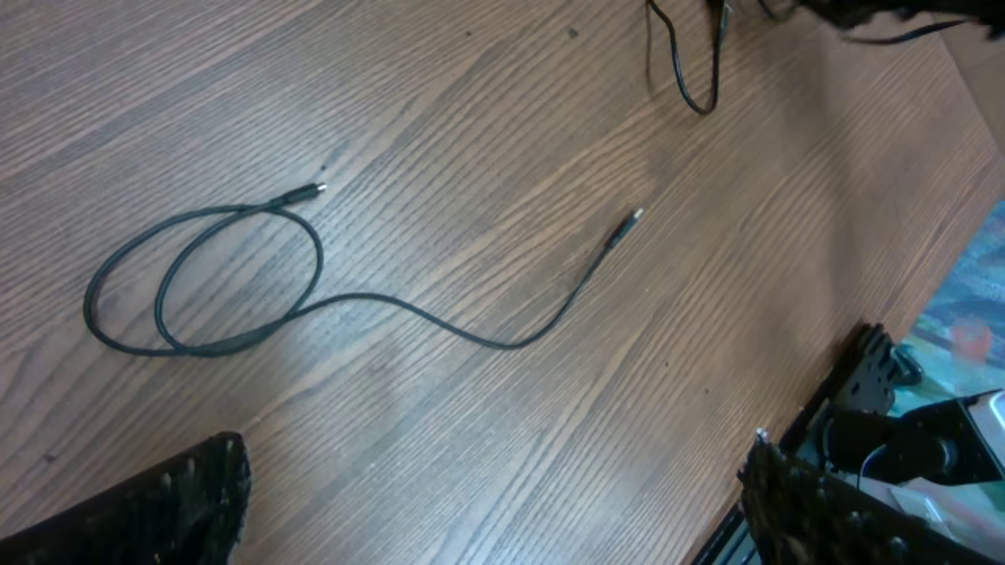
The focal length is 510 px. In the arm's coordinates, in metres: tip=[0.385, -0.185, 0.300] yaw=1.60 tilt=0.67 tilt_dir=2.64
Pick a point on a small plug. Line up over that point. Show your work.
Small plug: at (633, 218)
Spot straight below the gripper: (348, 368)
Offset right in the picture ≈ 0.252 m
Offset up in the picture ≈ 0.137 m
Picture right, in the arm's axes = (cos(yaw), sin(yaw)) = (cos(1.60), sin(1.60)) = (-0.029, 1.000)
Picture up, in the arm's axes = (-sin(yaw), cos(yaw)) = (-1.000, -0.029)
Move = offset right × picture right + offset up × picture up = 0.252 × (-0.029, 1.000) + 0.137 × (-1.000, -0.029) = (-0.144, 0.248) m
New position = tip + move = (0.385, -0.185) + (-0.144, 0.248) = (0.241, 0.063) m
Distance to move = √((-0.144)² + 0.248²) = 0.287 m
Lined up before moving (within 0.02 m)? 0.287 ≥ 0.02, so no
